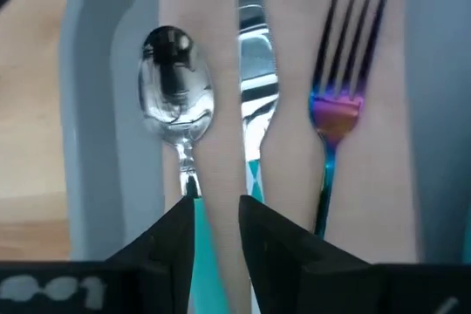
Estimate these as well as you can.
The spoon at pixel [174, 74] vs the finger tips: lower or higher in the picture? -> Higher
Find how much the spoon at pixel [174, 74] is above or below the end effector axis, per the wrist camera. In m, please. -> Up 0.047 m
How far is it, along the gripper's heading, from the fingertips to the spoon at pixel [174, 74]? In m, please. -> 0.054 m
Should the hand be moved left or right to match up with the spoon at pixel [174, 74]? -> Left
